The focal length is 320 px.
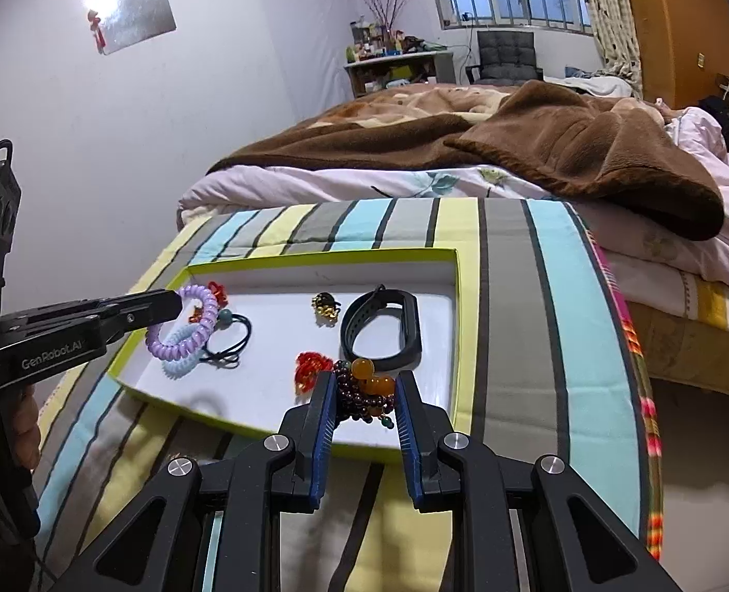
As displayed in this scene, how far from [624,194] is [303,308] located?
1.445 ft

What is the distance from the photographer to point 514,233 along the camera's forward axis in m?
0.28

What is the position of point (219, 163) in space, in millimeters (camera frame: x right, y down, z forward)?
(-386, -355, 737)

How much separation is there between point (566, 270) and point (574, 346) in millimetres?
79

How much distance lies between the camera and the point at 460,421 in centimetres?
16.8

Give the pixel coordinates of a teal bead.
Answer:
[224, 317]

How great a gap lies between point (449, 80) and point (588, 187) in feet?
7.34

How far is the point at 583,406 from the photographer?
147 millimetres

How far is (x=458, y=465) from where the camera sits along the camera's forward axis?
0.222ft

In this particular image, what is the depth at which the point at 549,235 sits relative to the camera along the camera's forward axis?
26.8cm

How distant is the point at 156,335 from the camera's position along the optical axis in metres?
0.17

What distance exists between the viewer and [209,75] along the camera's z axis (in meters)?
1.16

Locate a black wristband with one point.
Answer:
(386, 327)

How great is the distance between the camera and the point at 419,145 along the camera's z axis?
0.67 metres

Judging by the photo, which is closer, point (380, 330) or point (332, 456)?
point (332, 456)

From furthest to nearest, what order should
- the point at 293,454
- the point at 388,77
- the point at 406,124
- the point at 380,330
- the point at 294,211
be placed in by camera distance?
the point at 388,77, the point at 406,124, the point at 294,211, the point at 380,330, the point at 293,454

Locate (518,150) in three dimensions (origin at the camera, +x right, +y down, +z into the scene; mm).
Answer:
(273, -259, 475)

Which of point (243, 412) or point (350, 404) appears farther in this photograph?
point (243, 412)

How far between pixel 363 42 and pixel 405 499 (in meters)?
2.85
